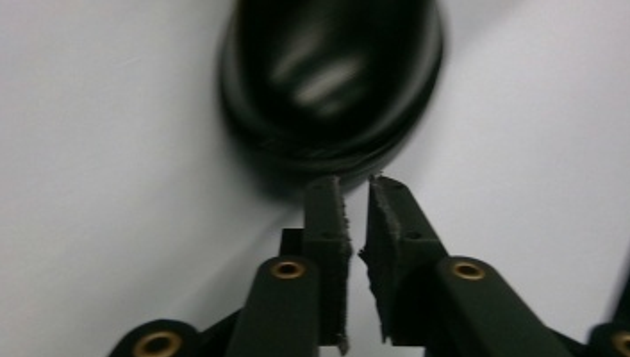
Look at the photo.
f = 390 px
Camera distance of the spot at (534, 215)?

161 millimeters

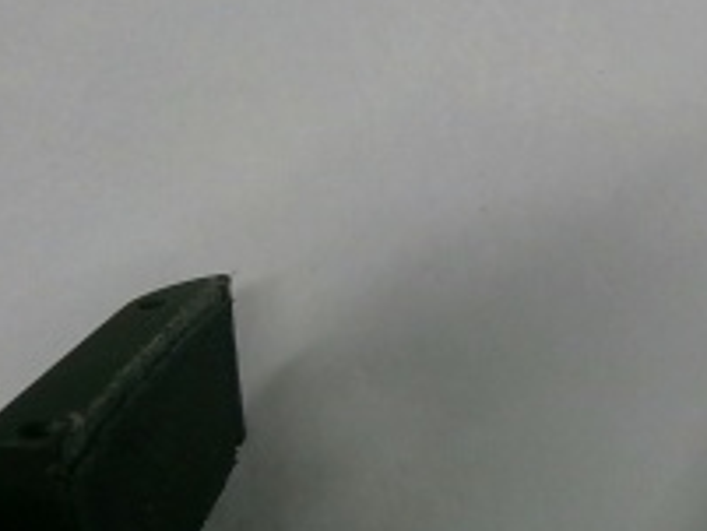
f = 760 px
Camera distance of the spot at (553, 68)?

132 millimeters

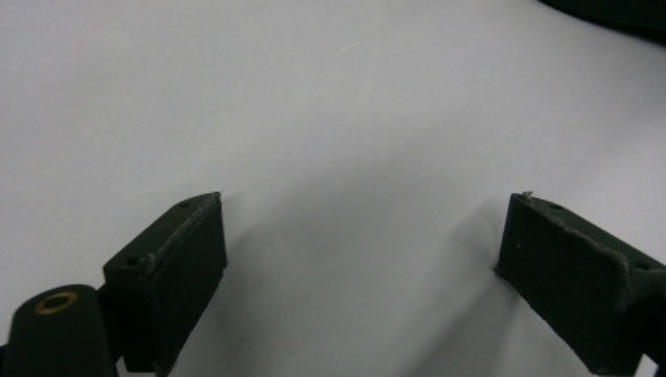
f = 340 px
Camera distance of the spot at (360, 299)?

102 millimeters

